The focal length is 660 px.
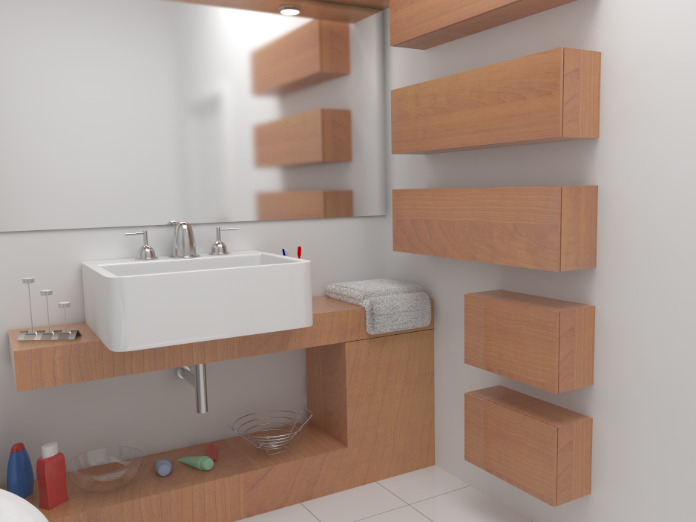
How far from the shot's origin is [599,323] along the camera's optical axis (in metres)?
1.96

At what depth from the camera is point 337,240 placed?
9.35 ft

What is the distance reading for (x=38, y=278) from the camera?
2284mm

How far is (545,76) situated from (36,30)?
1.65 meters

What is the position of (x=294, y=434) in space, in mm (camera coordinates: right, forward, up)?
(-207, 2565, -675)

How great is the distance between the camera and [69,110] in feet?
7.49

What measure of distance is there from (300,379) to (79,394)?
2.88 feet

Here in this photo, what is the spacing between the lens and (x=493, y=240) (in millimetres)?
2106

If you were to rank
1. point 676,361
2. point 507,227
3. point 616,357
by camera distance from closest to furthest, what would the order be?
point 676,361 < point 616,357 < point 507,227

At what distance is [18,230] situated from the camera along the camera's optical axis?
2.23m

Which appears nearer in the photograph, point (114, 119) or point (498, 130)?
point (498, 130)

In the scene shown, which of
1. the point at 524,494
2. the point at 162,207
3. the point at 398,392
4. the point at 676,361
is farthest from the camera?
the point at 398,392

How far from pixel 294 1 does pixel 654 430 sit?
203cm

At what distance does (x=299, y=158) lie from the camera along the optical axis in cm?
272

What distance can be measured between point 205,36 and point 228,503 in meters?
1.71

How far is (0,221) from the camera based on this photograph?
221 cm

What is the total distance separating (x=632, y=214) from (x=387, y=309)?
100 cm

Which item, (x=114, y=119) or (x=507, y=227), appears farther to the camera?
(x=114, y=119)

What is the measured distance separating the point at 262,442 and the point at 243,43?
1.56 m

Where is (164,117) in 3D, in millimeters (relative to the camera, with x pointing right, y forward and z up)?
(-675, 2440, 527)

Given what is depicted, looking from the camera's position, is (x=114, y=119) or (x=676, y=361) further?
(x=114, y=119)

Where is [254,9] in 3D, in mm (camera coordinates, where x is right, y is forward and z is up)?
(-361, 2574, 977)

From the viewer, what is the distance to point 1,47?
7.12 ft
